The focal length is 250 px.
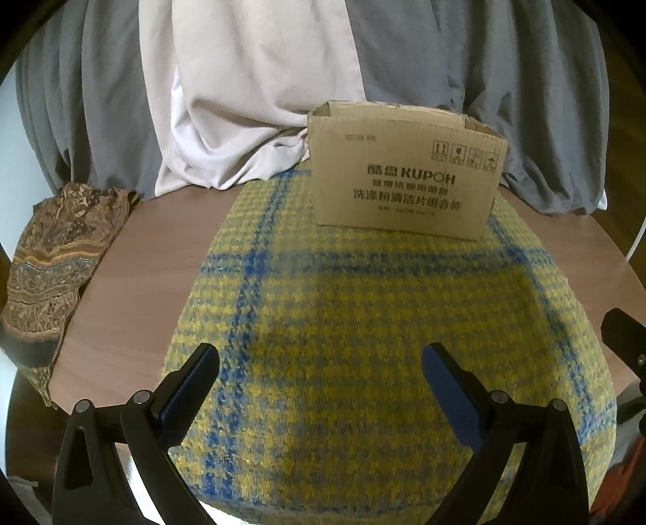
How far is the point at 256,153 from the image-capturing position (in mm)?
461

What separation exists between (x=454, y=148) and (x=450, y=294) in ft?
0.523

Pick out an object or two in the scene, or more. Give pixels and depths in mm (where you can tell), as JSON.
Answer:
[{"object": "brown patterned fabric", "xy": [53, 259]}, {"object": "brown cardboard box", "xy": [404, 174], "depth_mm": 254}]

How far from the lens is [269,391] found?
0.612 ft

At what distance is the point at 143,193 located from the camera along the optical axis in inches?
20.79

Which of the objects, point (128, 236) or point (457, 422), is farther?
point (128, 236)

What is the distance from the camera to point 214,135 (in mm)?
404

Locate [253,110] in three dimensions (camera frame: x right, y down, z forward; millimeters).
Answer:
(-127, -311, 386)

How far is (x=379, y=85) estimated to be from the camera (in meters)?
0.419

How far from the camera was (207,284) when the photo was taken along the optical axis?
0.908 ft

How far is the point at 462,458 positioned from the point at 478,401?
0.134 m

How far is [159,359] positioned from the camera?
0.210 meters

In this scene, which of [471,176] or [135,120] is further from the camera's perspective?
[135,120]

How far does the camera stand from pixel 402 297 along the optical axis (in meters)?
0.243

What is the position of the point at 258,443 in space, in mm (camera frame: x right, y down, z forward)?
(-48, 130, 155)

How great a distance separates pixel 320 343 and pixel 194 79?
1.500 ft

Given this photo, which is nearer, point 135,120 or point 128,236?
point 128,236

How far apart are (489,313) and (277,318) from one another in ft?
0.727
